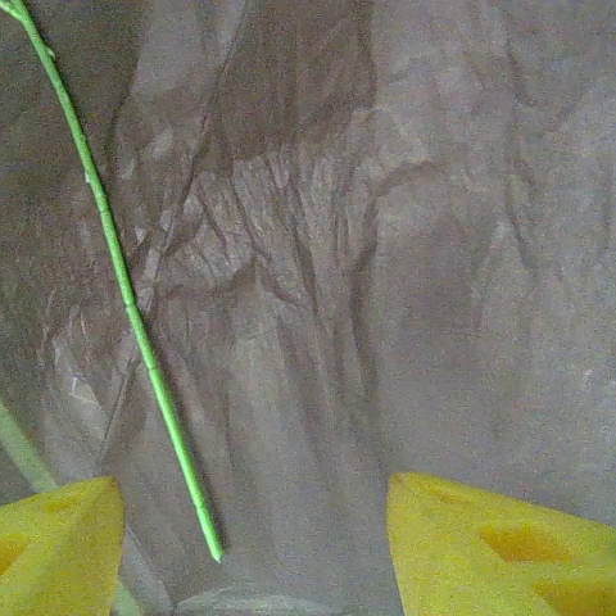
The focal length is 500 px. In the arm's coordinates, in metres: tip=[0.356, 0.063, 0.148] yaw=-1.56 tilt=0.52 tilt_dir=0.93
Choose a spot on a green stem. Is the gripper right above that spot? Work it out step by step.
Green stem: pixel (155, 375)
Where the gripper would land: (383, 351)
Gap right in the picture: about -0.113 m
Gap up in the picture: about -0.019 m
Picture right, in the arm's axes = (cos(yaw), sin(yaw)) = (cos(-1.56), sin(-1.56)) = (0.011, -1.000)
Picture up, in the arm's axes = (-sin(yaw), cos(yaw)) = (1.000, 0.011)
Move = gap right * picture right + gap up * picture up = -0.113 * (0.011, -1.000) + (-0.019) * (1.000, 0.011) = (-0.020, 0.113) m
Target = tip + move = (0.356, 0.063) + (-0.020, 0.113) = (0.336, 0.176) m
Length of the move = sqrt((-0.020)^2 + 0.113^2) = 0.115 m
Lined up (within 0.02 m)? 0.115 >= 0.02, so no
